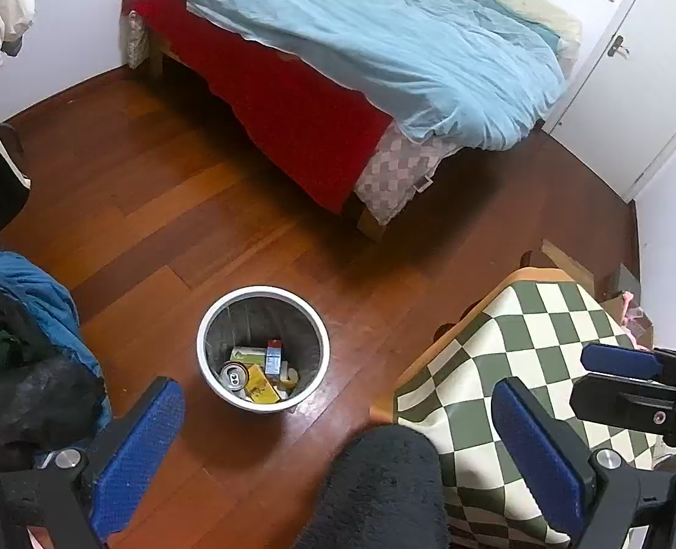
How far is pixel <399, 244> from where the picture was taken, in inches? ~51.6 inches
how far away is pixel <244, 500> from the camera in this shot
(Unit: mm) ~735 millimetres
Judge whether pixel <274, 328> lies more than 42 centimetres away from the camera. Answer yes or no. Yes
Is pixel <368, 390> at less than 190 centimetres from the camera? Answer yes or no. Yes
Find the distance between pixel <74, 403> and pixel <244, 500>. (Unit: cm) ~43.9 centimetres
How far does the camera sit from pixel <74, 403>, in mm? ~544 millimetres
